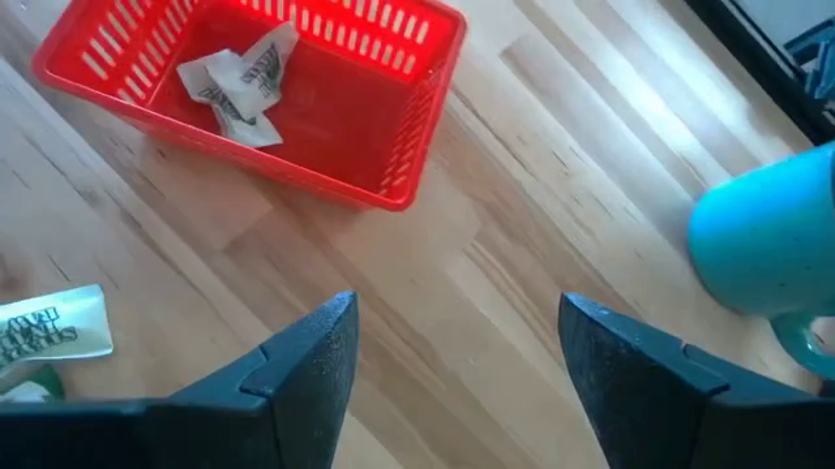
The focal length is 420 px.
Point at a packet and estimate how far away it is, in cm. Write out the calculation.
Position in the image: (248, 76)
Opposite edges: (250, 47), (276, 102)
Span in the image = sqrt((276 - 250)**2 + (102 - 47)**2) = 61 px
Real span ~ 3.2 cm
Depth = focal length * real span / span in the image = 420 * 3.2 / 61 = 22.0 cm
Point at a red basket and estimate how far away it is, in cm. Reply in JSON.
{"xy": [355, 115], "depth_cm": 24.5}
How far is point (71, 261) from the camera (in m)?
0.192
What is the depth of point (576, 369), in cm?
9.5
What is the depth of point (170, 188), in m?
0.211
